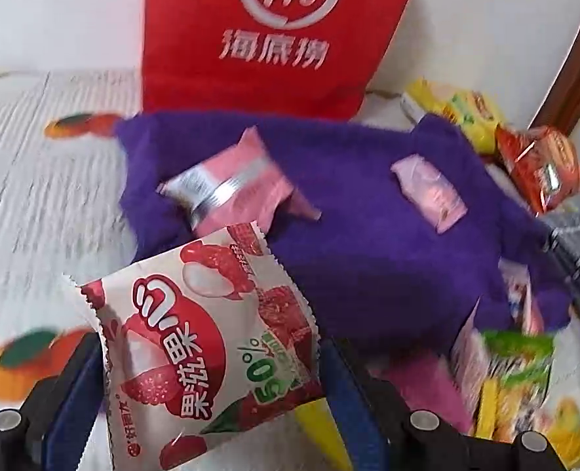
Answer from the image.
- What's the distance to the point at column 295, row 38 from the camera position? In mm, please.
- 320 mm.
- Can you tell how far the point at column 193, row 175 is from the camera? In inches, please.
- 9.8 in.
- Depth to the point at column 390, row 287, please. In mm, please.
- 286 mm.
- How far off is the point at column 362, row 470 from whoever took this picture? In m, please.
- 0.077 m.
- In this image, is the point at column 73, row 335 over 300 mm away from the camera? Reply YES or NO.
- NO.
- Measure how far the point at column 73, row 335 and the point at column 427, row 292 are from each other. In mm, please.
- 245 mm.
